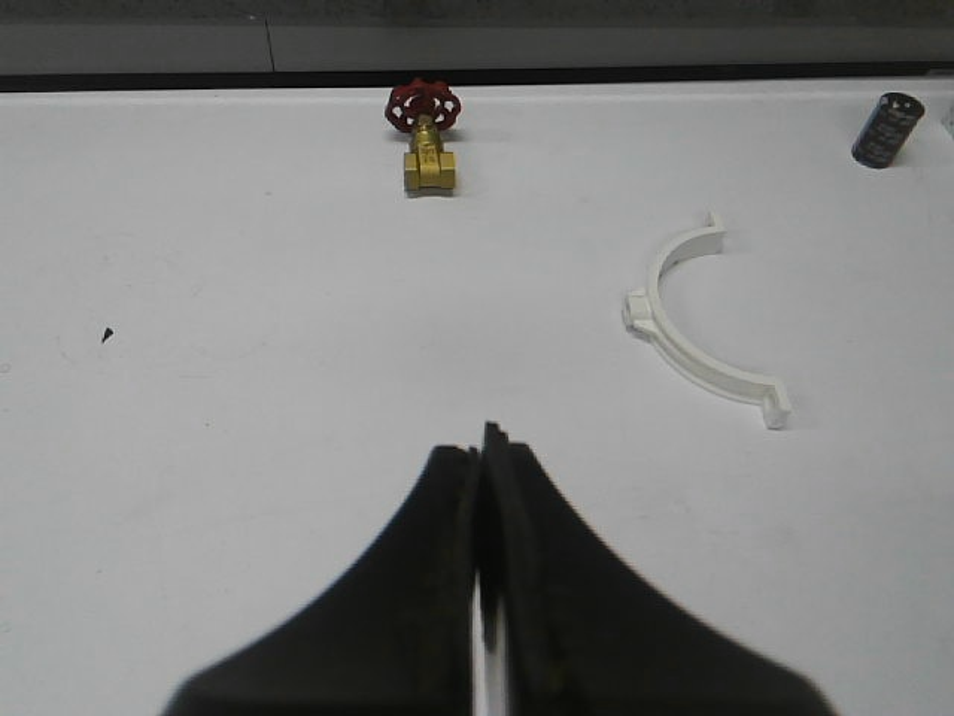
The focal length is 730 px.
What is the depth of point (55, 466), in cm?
35.9
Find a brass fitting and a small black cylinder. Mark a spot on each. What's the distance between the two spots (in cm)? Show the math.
Brass fitting: at (428, 164), depth ≈ 48.1 cm
Small black cylinder: at (896, 115), depth ≈ 50.7 cm
Gap in the image plane ≈ 32.2 cm
Depth gap = 50.7 − 48.1 = 2.6 cm
Distance = √(gap in the image plane² + depth gap²) = √(32.2² + 2.6²) = 32.3 cm
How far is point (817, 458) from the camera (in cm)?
38.6
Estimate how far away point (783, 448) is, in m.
0.388
